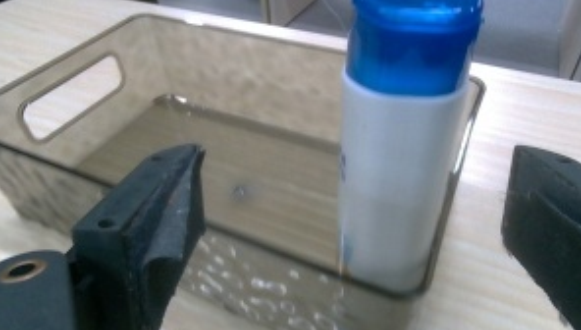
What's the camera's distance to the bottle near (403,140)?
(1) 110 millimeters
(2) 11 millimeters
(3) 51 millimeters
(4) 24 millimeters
1

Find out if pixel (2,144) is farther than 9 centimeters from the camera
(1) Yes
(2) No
1

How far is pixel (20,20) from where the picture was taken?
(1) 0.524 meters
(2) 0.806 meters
1

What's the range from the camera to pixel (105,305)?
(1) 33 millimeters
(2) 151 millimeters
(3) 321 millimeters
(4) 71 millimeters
4

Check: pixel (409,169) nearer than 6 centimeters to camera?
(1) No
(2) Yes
1

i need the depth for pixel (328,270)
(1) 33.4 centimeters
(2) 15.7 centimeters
2

